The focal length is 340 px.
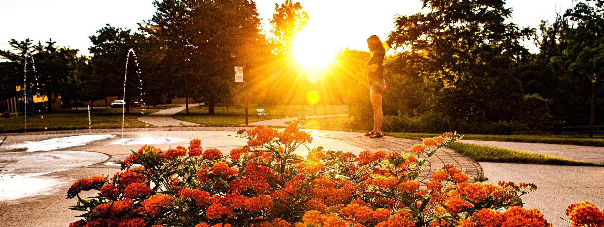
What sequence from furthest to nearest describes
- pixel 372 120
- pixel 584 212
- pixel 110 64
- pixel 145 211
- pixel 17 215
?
pixel 110 64 > pixel 372 120 > pixel 17 215 > pixel 145 211 > pixel 584 212

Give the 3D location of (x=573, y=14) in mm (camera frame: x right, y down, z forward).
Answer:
(9343, -3387, 11581)

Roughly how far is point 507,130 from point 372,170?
16.5 meters

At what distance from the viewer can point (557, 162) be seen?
478 cm

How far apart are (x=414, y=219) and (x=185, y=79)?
90.3 ft

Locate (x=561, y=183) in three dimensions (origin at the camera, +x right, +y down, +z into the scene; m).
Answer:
(2.74, 0.74, 3.58)

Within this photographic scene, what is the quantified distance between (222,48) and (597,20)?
22.8 metres

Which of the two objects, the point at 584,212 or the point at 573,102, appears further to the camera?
the point at 573,102

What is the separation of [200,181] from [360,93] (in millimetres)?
18330

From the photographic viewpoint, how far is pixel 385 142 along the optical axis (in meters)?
6.47

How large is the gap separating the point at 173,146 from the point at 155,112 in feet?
107

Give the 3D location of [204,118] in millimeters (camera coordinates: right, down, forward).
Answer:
(-6688, 337, 23893)

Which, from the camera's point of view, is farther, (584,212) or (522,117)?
(522,117)

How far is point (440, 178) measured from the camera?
188 centimetres

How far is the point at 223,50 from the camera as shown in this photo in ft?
89.9

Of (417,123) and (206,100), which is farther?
(206,100)

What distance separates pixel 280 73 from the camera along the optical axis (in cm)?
3412

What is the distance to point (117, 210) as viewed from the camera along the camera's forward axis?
1637mm

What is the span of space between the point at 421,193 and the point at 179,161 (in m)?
1.42

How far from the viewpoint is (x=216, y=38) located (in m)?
27.5

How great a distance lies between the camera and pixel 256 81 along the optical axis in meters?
29.4

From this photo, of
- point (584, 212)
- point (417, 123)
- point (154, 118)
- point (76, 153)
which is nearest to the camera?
point (584, 212)

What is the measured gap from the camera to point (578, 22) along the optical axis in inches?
466
